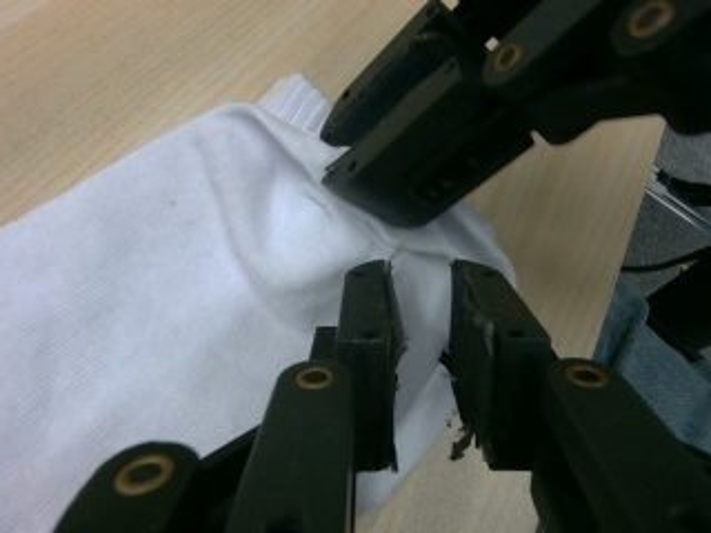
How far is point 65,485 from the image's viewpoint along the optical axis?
3.85 inches

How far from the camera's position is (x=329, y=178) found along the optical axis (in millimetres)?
113

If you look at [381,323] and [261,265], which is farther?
[261,265]

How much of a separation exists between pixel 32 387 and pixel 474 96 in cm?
10.6

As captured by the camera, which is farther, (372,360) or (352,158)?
(352,158)

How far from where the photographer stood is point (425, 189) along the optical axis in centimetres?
10.2

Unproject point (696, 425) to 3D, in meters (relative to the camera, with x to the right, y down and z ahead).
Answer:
(0.147, 0.068, 0.198)

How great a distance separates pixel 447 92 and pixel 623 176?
0.428 feet

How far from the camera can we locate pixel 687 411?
200 millimetres

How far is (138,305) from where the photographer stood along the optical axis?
115mm

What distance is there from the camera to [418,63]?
103 mm

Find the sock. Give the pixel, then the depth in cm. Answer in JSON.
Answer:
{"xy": [187, 276], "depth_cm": 12.0}

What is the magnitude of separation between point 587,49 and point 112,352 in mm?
109

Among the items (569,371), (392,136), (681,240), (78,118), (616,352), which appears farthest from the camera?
(681,240)

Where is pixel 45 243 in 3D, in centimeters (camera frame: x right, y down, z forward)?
(-7.2, -0.5, 11.4)

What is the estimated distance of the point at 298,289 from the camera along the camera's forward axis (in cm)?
11.0

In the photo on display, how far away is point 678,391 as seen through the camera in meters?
0.204
